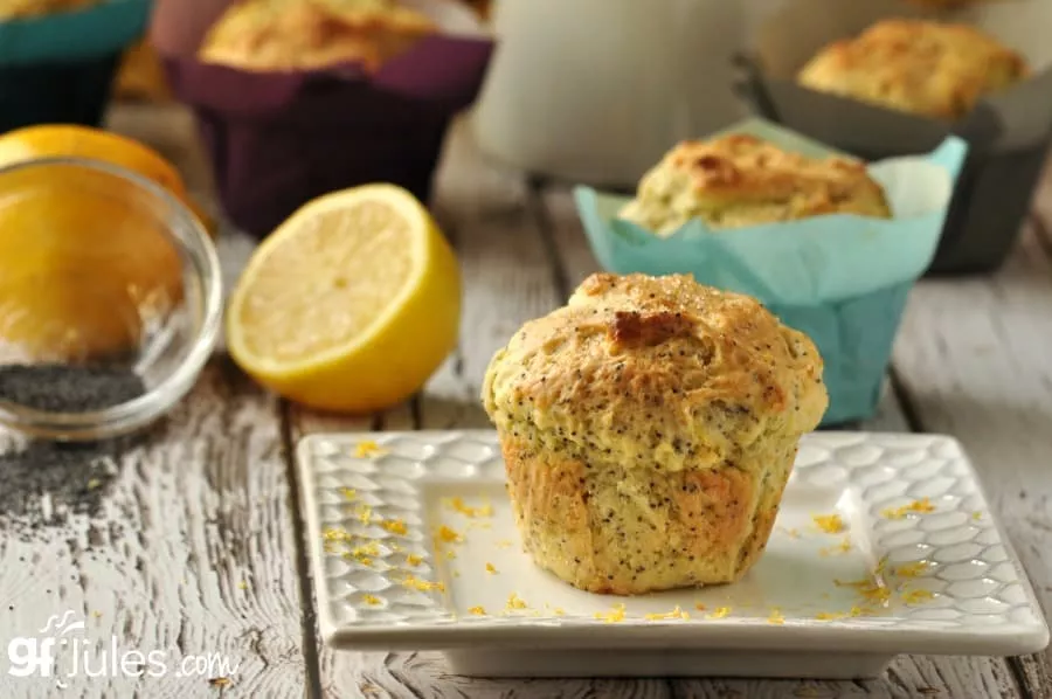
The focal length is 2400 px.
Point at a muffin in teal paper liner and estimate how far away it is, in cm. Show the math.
Location: (809, 262)
Edges: (588, 237), (925, 269)
Size in pixels = √((925 − 588)² + (269 − 237)²) = 339 px
Actual size ≈ 8.5 cm
Depth = focal length × actual size ÷ size in pixels = 2400 × 8.5 ÷ 339 = 60.2 cm
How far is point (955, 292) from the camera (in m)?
0.722
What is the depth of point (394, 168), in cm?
72.3
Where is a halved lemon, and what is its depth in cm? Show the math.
Location: (348, 302)
Edges: (250, 374), (440, 232)
Size in pixels = √((440 − 250)² + (374 − 232)²) = 237 px
Actual size ≈ 6.1 cm
Depth = focal length × actual size ÷ size in pixels = 2400 × 6.1 ÷ 237 = 61.8 cm
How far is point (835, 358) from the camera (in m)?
0.613
